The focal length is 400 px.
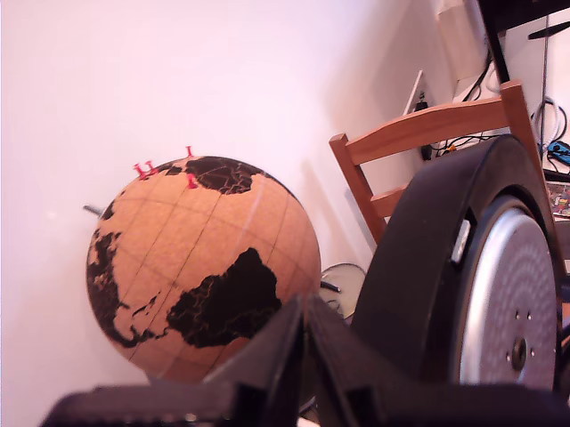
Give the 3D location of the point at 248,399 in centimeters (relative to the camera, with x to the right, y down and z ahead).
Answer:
(-0.6, 2.9, 6.1)

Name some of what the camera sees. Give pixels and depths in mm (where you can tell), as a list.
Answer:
- lid (435,267)
- wooden chair (427,127): 746 mm
- cork globe (201,257): 337 mm

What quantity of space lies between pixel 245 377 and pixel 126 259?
291 mm

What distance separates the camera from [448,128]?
73.4 centimetres

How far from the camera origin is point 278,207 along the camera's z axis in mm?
395

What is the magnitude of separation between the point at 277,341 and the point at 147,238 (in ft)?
0.886

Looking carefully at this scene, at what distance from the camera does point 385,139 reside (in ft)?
2.561

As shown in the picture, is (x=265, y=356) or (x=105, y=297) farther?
(x=105, y=297)

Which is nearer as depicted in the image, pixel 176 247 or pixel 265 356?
pixel 265 356

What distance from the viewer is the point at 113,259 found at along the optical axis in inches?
13.72

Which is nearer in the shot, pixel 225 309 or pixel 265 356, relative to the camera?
pixel 265 356

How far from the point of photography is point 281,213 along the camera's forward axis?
39.5cm

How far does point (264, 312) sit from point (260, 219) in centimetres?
8.4

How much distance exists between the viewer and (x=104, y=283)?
13.86 inches

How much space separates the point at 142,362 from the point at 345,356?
31.5cm

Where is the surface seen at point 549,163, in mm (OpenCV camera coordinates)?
(890, -166, 1380)

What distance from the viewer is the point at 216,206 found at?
35.5 centimetres

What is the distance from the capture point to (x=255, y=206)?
37.6 centimetres
